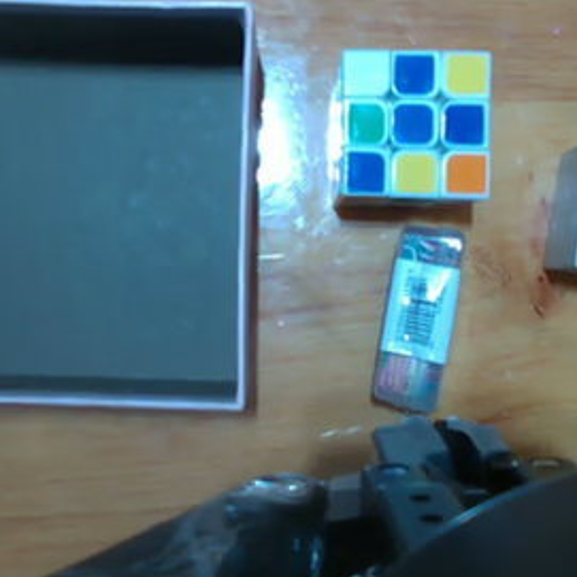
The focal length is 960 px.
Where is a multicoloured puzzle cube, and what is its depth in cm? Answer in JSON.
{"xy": [414, 92], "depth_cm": 35.7}
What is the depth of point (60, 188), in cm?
41.3
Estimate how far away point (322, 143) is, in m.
0.414
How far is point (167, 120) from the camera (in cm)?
41.4
